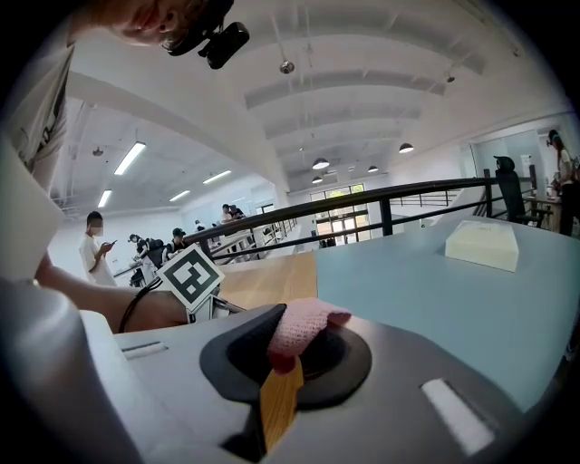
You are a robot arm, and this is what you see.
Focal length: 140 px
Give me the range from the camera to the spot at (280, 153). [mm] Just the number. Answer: 5342
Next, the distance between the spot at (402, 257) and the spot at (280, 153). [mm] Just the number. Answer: 6149
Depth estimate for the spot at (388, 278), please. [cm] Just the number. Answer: 34.1
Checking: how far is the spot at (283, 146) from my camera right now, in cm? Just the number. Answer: 488.8
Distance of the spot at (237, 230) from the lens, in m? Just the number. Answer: 1.002
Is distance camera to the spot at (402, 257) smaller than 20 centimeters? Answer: No.
